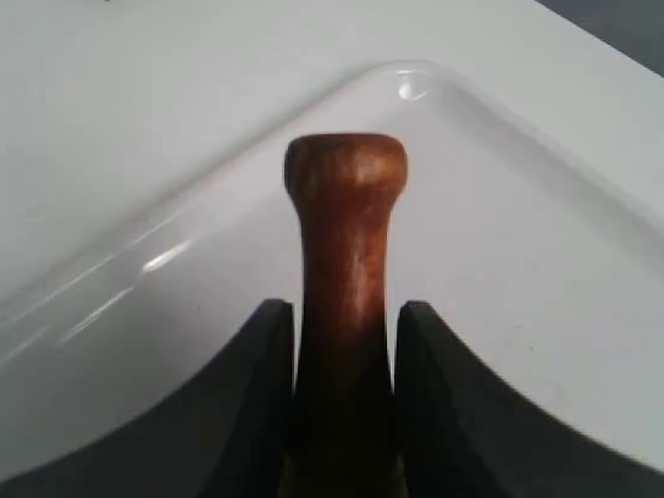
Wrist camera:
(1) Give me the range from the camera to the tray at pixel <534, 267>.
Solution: About 0.227 m.
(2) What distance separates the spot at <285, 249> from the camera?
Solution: About 0.218 m.
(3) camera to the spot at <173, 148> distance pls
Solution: About 0.237 m.
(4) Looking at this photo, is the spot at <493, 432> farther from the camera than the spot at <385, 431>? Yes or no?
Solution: No.
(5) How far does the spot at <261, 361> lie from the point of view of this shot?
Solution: About 0.091 m.
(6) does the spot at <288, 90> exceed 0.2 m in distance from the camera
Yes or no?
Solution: Yes.
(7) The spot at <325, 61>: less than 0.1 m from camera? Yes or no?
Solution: No.
